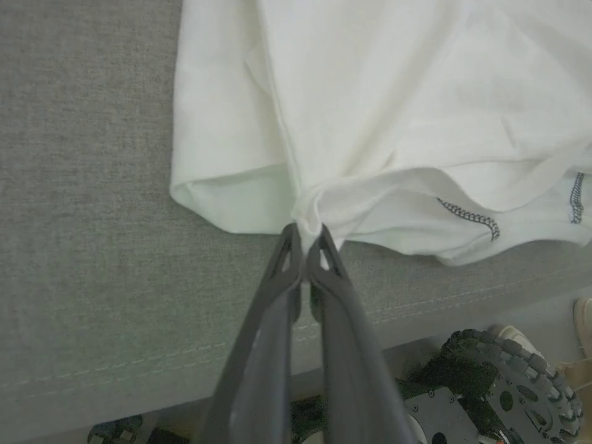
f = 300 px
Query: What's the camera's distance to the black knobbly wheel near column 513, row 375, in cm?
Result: 41.9 centimetres or so.
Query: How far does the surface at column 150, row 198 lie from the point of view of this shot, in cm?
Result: I'd estimate 13.4 centimetres.
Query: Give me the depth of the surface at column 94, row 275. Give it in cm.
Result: Approximately 12.4 centimetres.
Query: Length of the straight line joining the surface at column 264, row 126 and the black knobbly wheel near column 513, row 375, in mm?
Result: My estimate is 492 millimetres.
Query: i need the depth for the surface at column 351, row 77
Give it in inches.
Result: I'd say 6.2 inches.
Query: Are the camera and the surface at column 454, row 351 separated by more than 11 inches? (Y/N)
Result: Y.
